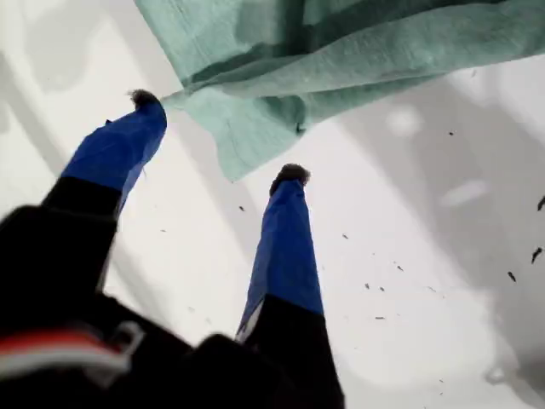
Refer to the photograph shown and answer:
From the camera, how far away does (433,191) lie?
198mm

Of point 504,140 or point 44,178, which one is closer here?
point 504,140

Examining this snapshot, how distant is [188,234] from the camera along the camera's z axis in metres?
0.30

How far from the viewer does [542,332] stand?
0.21 meters

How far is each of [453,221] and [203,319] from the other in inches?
9.08

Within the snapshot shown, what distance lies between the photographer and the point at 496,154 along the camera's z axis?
176mm

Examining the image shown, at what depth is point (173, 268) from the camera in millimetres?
337

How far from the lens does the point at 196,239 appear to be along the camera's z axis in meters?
0.30

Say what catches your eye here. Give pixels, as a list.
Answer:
- tshirt (341, 50)

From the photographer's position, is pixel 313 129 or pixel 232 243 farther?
pixel 232 243

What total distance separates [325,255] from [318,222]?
0.02 m

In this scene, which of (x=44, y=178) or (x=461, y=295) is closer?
(x=461, y=295)

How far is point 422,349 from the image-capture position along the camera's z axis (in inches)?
10.20

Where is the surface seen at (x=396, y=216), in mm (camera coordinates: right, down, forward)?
(65, 6, 216)

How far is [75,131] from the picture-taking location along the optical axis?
29.9cm

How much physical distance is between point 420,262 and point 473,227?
0.04 metres

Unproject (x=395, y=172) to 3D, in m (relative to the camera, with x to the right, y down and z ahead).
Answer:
(0.061, -0.016, 0.202)

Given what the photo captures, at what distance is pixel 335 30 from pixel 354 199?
0.279ft
